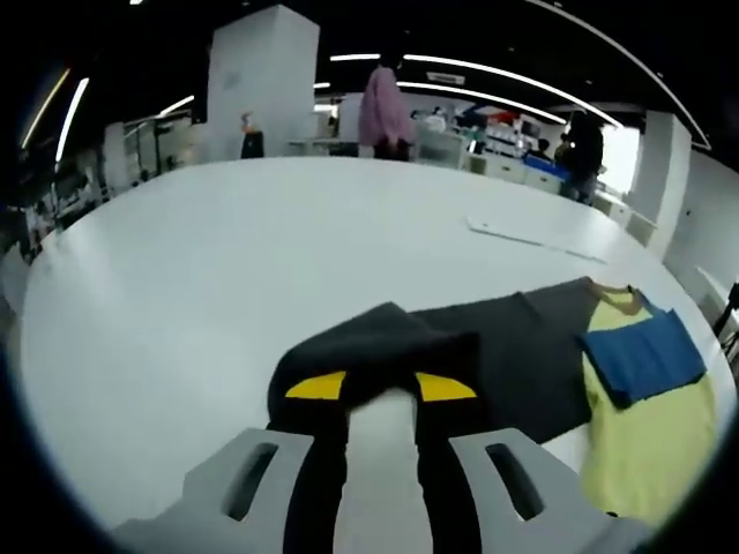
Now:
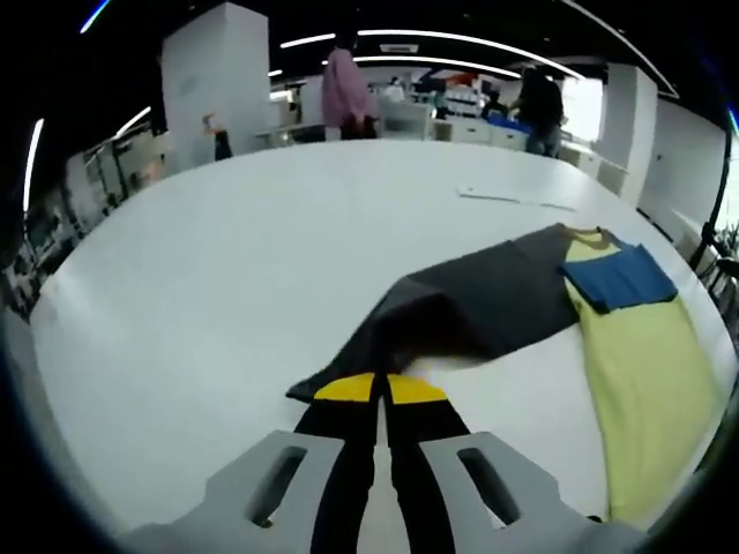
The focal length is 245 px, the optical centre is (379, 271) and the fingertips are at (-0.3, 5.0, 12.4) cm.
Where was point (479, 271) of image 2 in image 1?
[478, 330]
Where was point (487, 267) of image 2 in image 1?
[489, 325]
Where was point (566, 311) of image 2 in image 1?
[578, 403]
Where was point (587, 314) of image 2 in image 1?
[602, 410]
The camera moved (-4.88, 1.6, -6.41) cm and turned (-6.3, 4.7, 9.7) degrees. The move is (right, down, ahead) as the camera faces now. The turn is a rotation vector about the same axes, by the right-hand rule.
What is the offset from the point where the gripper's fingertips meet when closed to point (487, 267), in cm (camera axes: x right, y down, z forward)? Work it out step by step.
Match in image 1: (489, 325)
Lens distortion: too large to triangulate
Estimated depth ~ 25.3 cm
Right of the camera ~ 12.0 cm
Down from the camera ~ -0.4 cm
Offset = (right, down, depth) - fingertips = (12.0, -0.4, 25.3) - (-0.3, 5.0, 12.4) = (12.3, -5.4, 12.9) cm
Would the fingertips close on that exact spot? no
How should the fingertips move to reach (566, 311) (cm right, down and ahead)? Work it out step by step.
Match in image 1: (578, 403)
Lens distortion: too large to triangulate
Estimated depth ~ 19.7 cm
Right of the camera ~ 19.3 cm
Down from the camera ~ 4.1 cm
Offset = (right, down, depth) - fingertips = (19.3, 4.1, 19.7) - (-0.3, 5.0, 12.4) = (19.6, -0.9, 7.3) cm
Would the fingertips close on that exact spot? no
